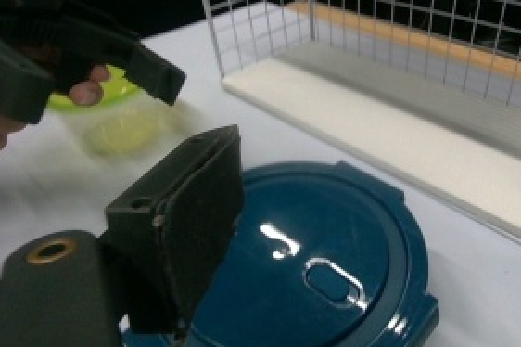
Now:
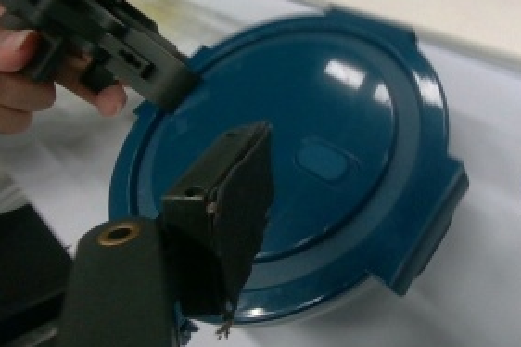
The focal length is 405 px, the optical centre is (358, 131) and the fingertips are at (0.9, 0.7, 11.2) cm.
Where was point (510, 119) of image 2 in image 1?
[473, 261]
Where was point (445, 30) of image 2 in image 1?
[420, 176]
